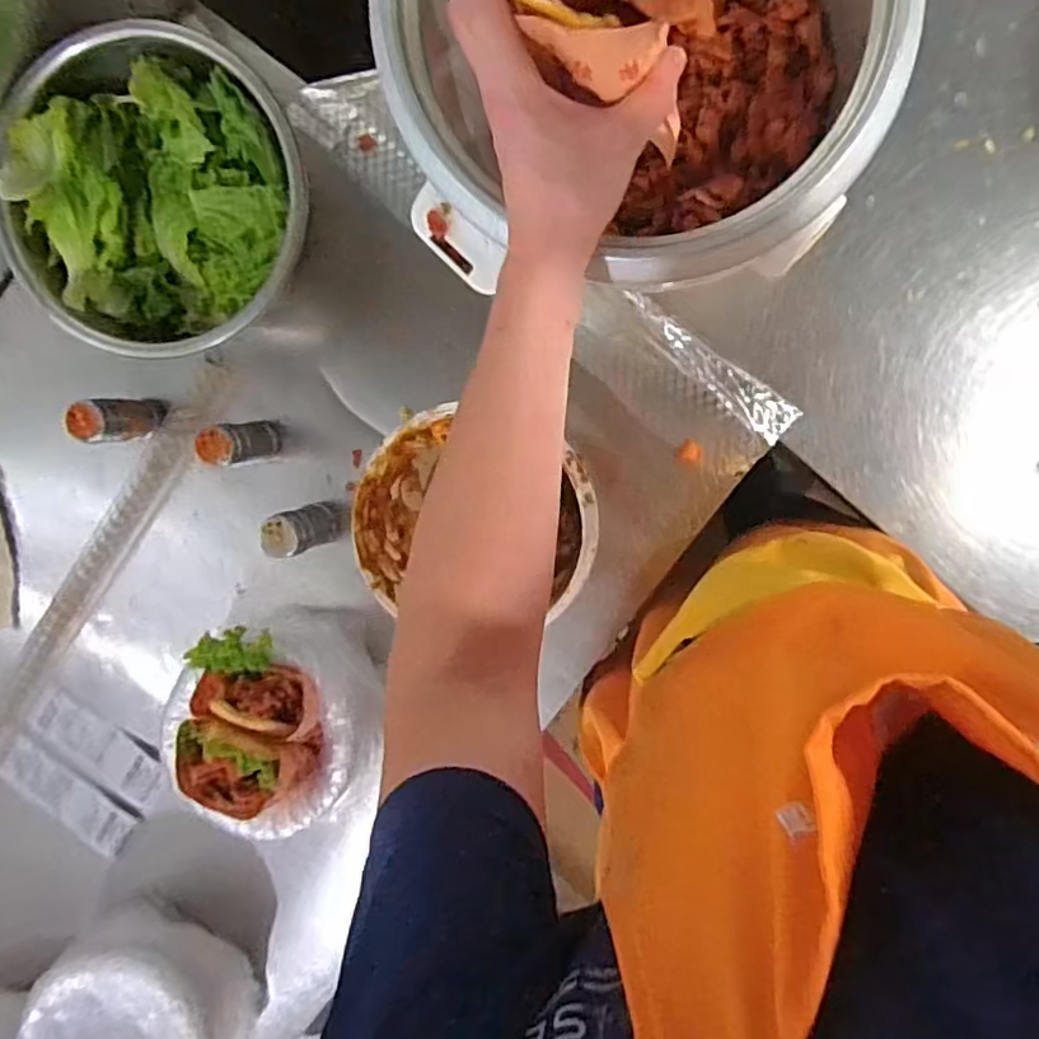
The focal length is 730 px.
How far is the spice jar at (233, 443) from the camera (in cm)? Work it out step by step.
Endpoints: (194, 447), (284, 440)
Physical span ~ 8.5 cm
Span in pixels = sqrt((284 - 194)**2 + (447 - 440)**2) = 90 px
Distance = focal length * physical span / span in pixels = 730 * 8.5 / 90 = 68.9 cm
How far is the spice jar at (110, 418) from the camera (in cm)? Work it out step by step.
Endpoints: (63, 419), (167, 419)
Physical span ~ 10.0 cm
Span in pixels = 167 - 63 = 104 px
Distance = focal length * physical span / span in pixels = 730 * 10.0 / 104 = 70.2 cm
